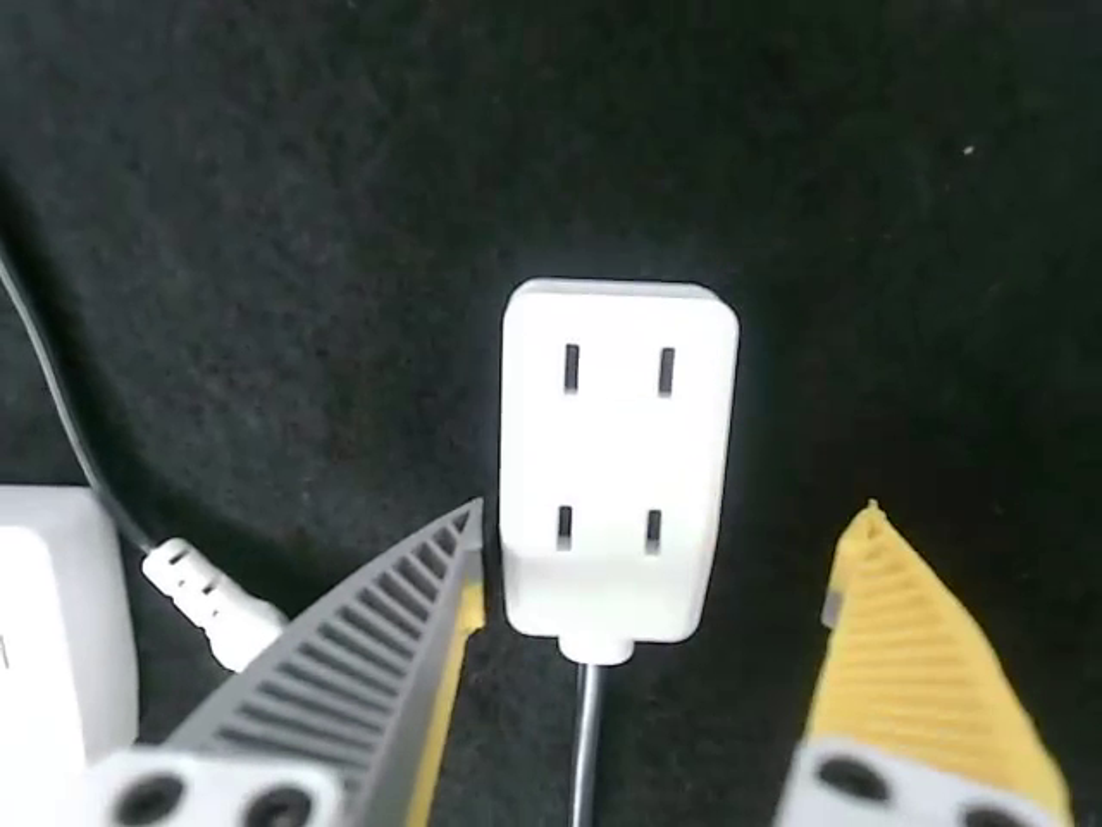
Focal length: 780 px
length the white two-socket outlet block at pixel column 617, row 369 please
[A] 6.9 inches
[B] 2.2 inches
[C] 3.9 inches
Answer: B
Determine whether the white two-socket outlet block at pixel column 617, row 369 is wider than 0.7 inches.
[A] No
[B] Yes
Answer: B
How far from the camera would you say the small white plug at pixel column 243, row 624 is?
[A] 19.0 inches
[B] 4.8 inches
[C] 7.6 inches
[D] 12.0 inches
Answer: B
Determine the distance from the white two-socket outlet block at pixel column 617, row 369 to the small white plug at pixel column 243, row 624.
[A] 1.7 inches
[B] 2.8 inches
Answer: B
